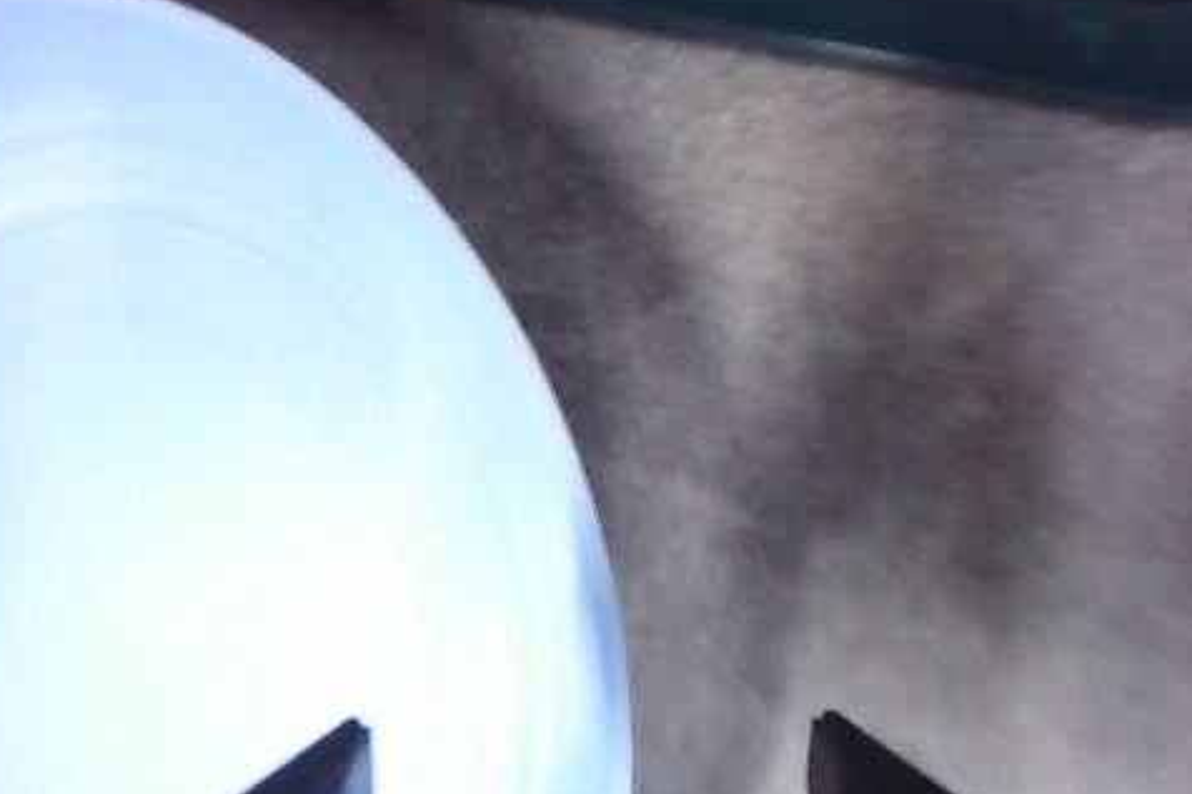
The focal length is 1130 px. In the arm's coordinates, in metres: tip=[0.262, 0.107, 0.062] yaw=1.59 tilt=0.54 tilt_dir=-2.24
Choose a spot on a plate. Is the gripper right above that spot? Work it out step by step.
Plate: pixel (174, 459)
Going straight down, the gripper lands at: (699, 688)
Error right in the image ≈ -0.086 m
Error up in the image ≈ 0.030 m
Image right, in the arm's axes = (cos(yaw), sin(yaw)) = (cos(1.59), sin(1.59)) = (-0.019, 1.000)
Image up, in the arm's axes = (-sin(yaw), cos(yaw)) = (-1.000, -0.019)
Move = error right * image right + error up * image up = -0.086 * (-0.019, 1.000) + 0.030 * (-1.000, -0.019) = (-0.028, -0.087) m
New position = tip + move = (0.262, 0.107) + (-0.028, -0.087) = (0.234, 0.020) m
Length of the move = sqrt((-0.028)^2 + (-0.087)^2) = 0.091 m
Lined up (within 0.02 m)? 0.091 >= 0.02, so no
